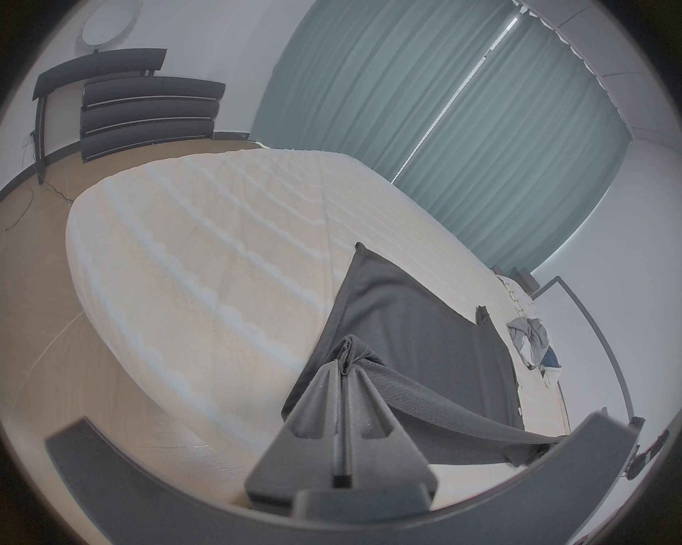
- Distance from camera: which is greater, the spot at pixel 398,107 or the spot at pixel 342,137?
- The spot at pixel 342,137.
- Can you tell how far the spot at pixel 394,157 is from the camera?
- ~143.9 cm.
- Distance between the spot at pixel 398,107 and the spot at pixel 342,137 please
- ~58.3 cm.
- From the camera, how far is the spot at pixel 442,115?
- ~108.9 cm.
- I'm wondering how far the spot at pixel 503,195 is from the spot at pixel 394,157.
- ~103.8 cm.
